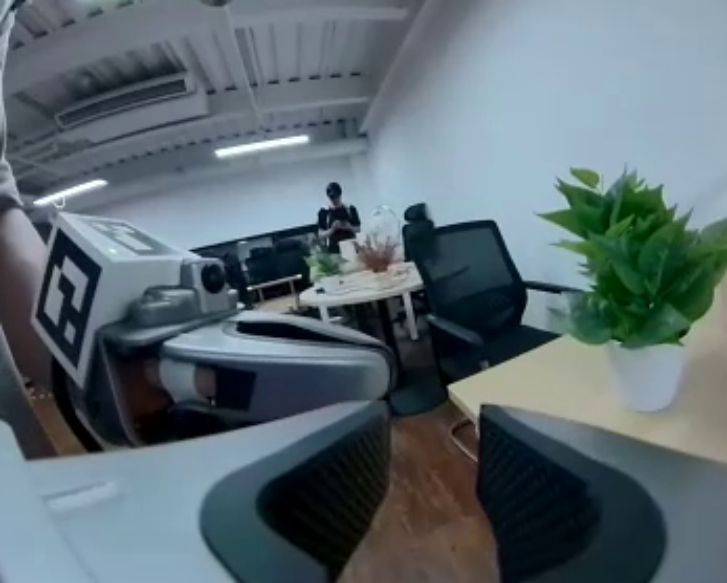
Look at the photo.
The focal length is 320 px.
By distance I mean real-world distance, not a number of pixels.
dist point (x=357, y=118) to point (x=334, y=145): 0.5m.
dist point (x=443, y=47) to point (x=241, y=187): 3.3m.
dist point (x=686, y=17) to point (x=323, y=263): 1.9m.
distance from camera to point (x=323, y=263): 1.9m.
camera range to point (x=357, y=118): 4.1m.
